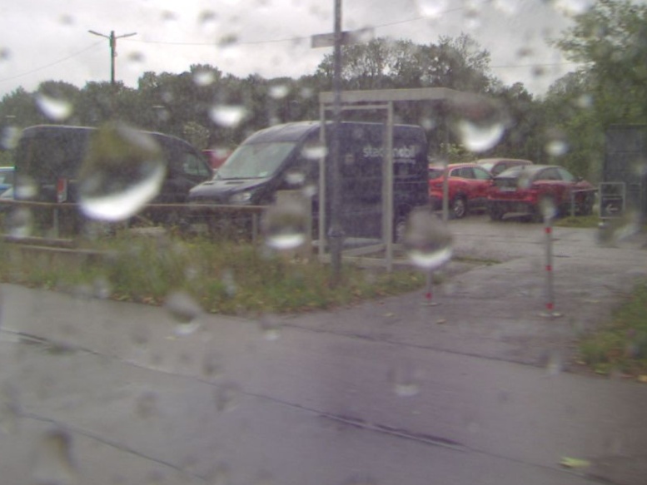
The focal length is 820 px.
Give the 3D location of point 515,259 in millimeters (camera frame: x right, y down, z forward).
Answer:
(3273, 270, 13788)

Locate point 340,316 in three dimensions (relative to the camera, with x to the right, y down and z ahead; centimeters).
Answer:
(16, 65, 760)

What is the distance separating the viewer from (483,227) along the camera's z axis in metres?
21.1

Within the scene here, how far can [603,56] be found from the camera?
1019 cm

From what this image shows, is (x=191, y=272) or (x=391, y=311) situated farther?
(x=191, y=272)

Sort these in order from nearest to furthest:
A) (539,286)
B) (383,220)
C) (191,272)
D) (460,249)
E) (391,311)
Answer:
(391,311), (191,272), (539,286), (383,220), (460,249)

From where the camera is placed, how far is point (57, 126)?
17.3 m

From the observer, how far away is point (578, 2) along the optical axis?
37.1 feet

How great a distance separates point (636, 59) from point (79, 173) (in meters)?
11.8

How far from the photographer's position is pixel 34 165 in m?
17.6

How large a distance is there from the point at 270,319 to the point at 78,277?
300cm

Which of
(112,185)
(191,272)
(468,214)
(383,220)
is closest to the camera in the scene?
(191,272)

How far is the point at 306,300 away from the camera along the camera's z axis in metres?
8.19

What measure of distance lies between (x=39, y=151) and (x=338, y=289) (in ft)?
35.6

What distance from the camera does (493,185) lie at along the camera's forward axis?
2318 centimetres

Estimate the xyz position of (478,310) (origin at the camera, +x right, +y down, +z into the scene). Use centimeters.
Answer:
(156, 65, 819)

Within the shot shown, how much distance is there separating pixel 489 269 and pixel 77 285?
5.79 meters

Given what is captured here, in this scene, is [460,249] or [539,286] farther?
[460,249]

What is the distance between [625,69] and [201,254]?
5754mm

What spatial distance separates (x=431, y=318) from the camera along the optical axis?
25.3 feet

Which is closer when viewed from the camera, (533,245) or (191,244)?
(191,244)

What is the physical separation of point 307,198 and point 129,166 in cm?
690

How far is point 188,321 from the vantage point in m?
7.66
